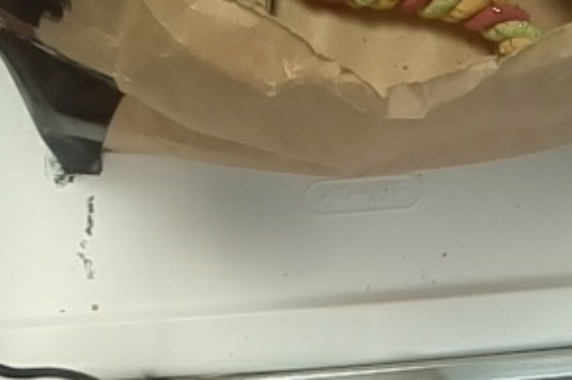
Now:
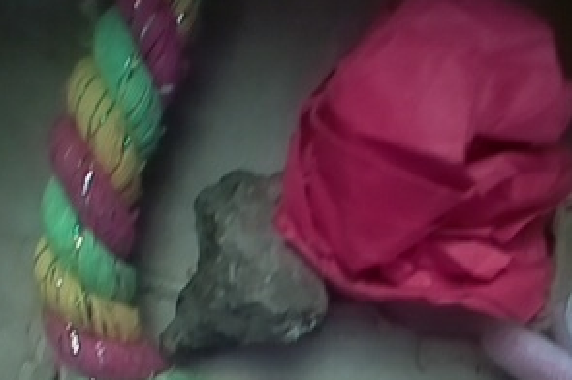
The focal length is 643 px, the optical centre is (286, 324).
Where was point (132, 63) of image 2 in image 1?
out of view
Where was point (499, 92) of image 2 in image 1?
out of view
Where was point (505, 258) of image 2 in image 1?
out of view
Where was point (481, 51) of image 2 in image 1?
out of view
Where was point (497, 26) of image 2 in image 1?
out of view
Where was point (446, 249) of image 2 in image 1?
out of view
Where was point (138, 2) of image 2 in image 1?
out of view
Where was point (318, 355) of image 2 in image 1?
out of view
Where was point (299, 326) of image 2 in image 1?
out of view
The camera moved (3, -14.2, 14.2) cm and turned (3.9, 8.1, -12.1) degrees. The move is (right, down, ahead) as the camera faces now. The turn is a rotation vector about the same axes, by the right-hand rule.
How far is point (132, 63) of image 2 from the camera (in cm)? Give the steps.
In image 1: out of view, so can't triangulate
Depth ≈ 10.8 cm
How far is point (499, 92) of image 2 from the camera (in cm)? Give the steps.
In image 1: out of view, so can't triangulate
Depth ≈ 9.5 cm
